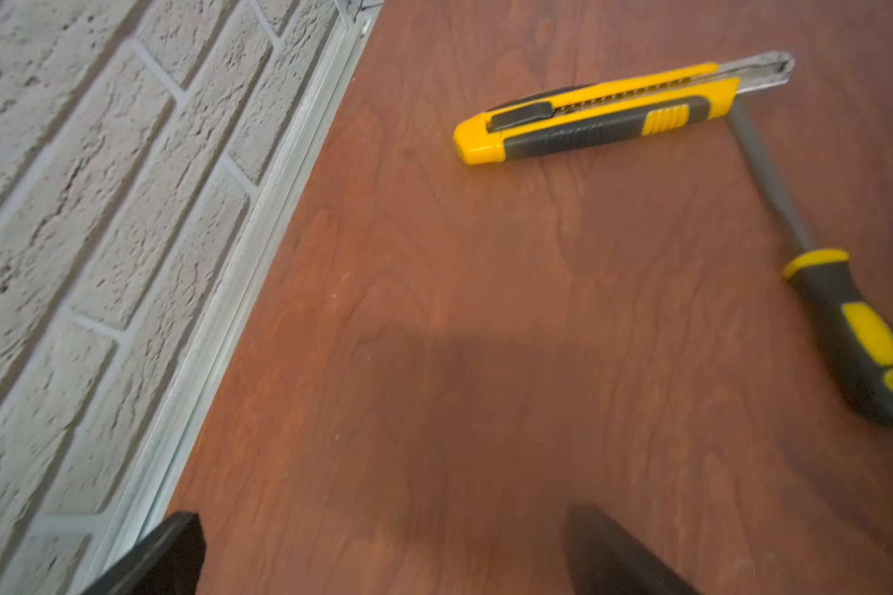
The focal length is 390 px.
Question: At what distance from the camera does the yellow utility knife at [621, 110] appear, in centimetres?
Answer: Around 20.7 centimetres.

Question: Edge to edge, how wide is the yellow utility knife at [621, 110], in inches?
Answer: About 1.3 inches across.

